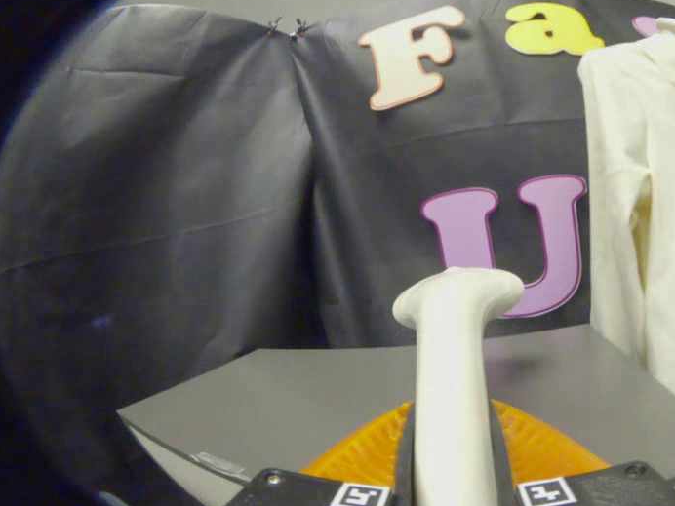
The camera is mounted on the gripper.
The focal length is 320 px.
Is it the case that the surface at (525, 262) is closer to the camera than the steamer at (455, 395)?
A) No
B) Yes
A
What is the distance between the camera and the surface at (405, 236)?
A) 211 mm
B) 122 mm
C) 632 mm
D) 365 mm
C
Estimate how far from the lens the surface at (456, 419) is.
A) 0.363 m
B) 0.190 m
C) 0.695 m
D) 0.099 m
D
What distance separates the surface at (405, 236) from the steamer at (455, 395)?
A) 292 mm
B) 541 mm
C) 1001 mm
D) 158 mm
B
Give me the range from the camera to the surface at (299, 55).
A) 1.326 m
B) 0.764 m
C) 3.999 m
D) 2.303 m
B
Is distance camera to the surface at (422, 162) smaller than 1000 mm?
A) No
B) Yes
B
